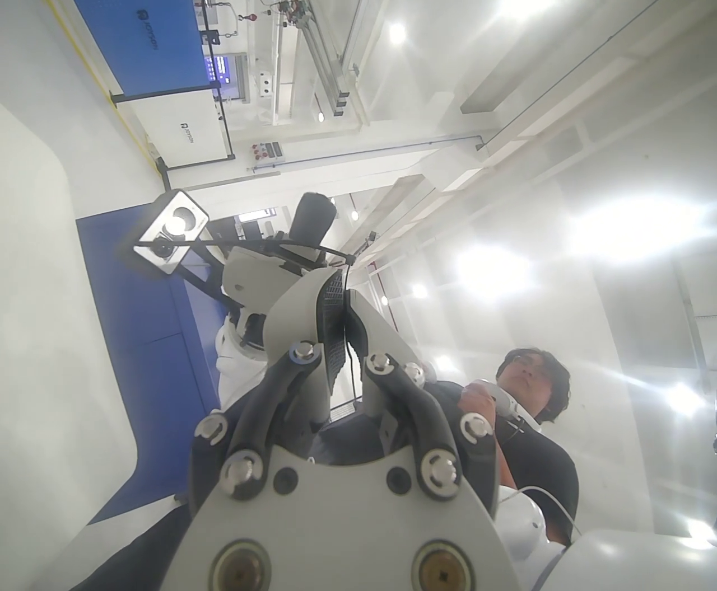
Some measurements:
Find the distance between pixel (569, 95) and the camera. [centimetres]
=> 411.4 cm
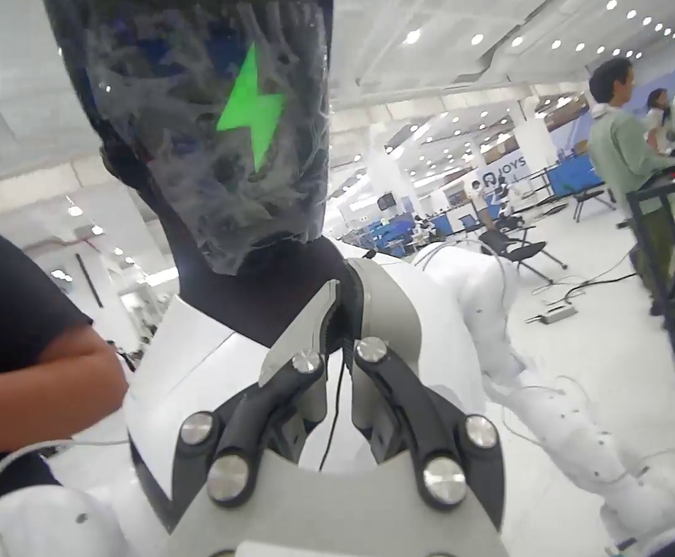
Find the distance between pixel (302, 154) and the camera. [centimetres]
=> 18.0 cm
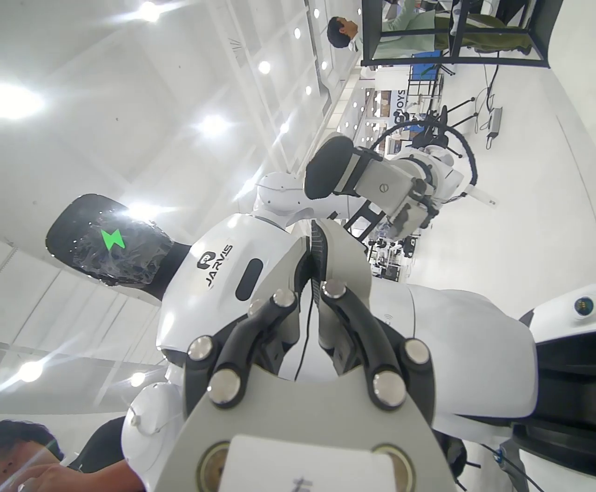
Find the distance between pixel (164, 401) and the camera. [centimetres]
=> 32.2 cm
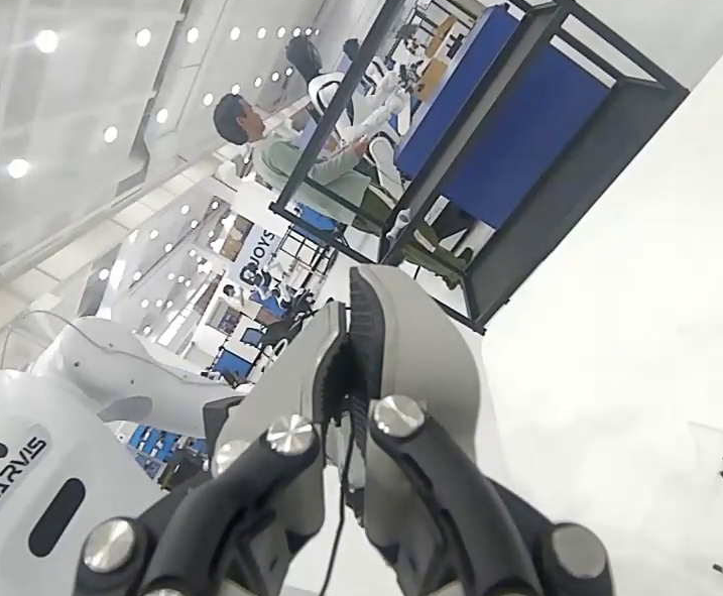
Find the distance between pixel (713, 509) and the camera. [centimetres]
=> 33.7 cm
